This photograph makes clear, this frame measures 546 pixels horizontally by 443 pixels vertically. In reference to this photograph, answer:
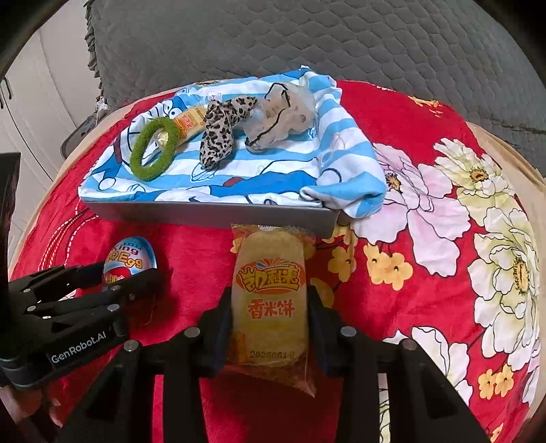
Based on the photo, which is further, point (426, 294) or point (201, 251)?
point (201, 251)

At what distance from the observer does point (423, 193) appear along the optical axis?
0.546 ft

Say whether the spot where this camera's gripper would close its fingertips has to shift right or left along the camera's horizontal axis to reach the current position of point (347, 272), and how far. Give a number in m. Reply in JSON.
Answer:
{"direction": "right", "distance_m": 0.053}

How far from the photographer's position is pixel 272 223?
0.158 m

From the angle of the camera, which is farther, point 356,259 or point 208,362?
point 356,259

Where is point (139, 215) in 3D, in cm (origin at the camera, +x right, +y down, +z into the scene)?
(-13.7, -2.4, 18.6)

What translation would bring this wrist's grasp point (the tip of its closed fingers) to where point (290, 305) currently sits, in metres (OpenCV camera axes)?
(0.008, -0.003, -0.029)

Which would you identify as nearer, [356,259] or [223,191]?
[356,259]

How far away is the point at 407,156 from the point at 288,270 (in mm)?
210

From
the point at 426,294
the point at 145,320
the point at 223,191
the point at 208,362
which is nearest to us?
the point at 208,362

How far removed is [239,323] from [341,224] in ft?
0.359

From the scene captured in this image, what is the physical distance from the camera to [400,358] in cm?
6.0

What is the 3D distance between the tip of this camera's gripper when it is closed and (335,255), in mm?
57

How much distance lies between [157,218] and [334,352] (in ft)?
0.624

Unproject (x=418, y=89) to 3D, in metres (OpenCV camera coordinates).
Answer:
(0.386, -0.393, 0.340)

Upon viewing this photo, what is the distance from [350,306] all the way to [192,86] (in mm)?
414

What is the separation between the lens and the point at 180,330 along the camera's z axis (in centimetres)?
13.5

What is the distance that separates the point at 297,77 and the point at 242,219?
0.243 meters

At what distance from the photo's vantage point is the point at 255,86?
255 millimetres

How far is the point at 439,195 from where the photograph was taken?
0.161 metres

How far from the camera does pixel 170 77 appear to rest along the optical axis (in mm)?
437

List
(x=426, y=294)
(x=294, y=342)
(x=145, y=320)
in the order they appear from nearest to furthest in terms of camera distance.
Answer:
(x=294, y=342), (x=426, y=294), (x=145, y=320)

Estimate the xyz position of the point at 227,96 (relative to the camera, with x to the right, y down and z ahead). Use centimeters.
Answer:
(-6.9, -22.5, 27.1)

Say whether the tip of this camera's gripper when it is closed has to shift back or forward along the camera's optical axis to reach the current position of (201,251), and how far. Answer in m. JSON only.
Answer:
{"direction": "forward", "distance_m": 0.041}

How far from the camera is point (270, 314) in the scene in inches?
3.86

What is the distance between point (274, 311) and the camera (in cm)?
9.9

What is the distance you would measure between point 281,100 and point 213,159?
0.105m
